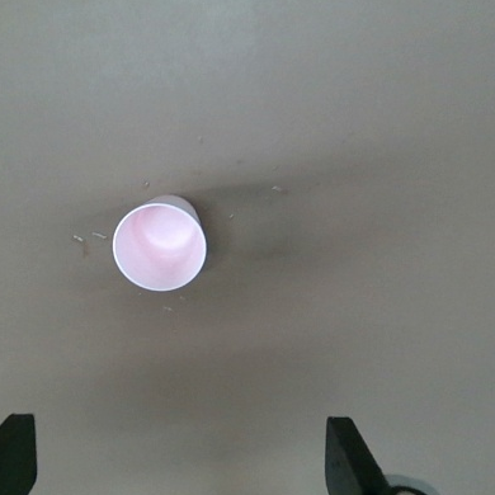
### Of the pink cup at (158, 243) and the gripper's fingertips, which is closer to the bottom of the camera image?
the gripper's fingertips

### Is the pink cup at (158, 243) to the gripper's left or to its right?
left

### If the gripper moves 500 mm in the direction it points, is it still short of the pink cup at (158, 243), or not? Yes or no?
no

